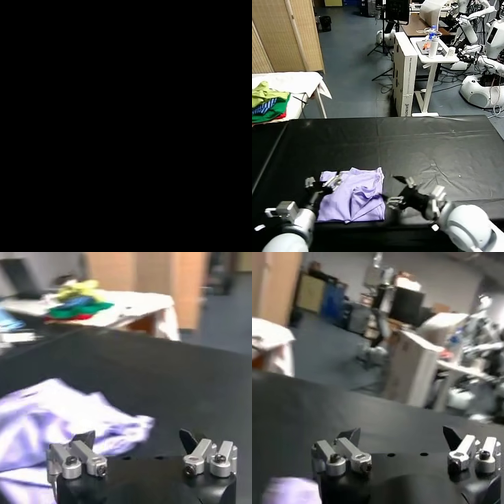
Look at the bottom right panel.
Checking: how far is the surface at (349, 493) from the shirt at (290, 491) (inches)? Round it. It's about 6 in.
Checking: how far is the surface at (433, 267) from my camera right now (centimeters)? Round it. I'd estimate 585 cm.
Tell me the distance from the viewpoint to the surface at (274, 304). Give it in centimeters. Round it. Roughly 216 cm.
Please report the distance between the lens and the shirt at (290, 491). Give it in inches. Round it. Roughly 10 in.
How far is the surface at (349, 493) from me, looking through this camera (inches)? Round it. Looks like 5 in.
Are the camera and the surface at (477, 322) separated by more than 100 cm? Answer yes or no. yes
